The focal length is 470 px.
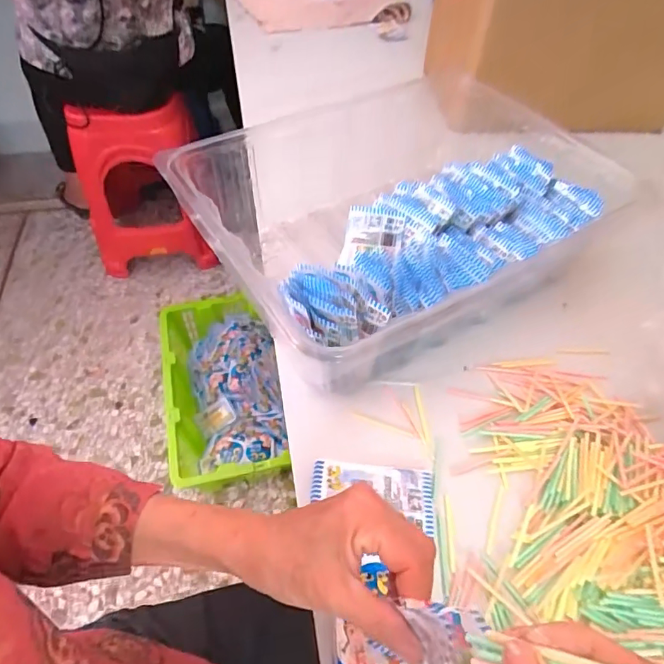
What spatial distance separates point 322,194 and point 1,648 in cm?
56.6

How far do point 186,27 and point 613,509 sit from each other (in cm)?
117.0

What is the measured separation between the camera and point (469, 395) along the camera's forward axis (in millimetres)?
493

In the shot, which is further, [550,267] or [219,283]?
[219,283]

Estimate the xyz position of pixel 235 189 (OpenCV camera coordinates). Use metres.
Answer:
(-0.120, -0.177, 0.583)

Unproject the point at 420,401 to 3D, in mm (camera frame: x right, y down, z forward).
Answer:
(92, 72, 488)

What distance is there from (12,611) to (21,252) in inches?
61.85

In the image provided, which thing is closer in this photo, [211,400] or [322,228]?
[322,228]

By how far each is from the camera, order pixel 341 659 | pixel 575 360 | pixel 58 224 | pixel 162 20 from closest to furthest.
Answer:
pixel 341 659
pixel 575 360
pixel 162 20
pixel 58 224

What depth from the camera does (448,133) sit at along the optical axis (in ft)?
2.254

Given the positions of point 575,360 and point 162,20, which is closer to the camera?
point 575,360

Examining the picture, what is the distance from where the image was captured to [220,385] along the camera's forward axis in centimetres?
112.7

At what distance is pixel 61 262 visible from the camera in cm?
149.7

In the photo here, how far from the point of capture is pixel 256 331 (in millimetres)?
1238

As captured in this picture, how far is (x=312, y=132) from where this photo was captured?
57.3 cm

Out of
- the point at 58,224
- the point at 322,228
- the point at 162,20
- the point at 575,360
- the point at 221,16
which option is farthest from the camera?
the point at 58,224

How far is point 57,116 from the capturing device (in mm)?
1138

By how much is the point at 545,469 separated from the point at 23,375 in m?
1.242

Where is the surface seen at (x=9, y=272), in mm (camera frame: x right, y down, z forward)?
(-958, -175, 1402)

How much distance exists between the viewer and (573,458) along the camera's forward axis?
1.451 ft

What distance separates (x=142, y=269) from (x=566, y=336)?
121.7 centimetres

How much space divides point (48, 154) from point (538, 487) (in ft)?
6.354

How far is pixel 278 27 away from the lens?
3.206 feet
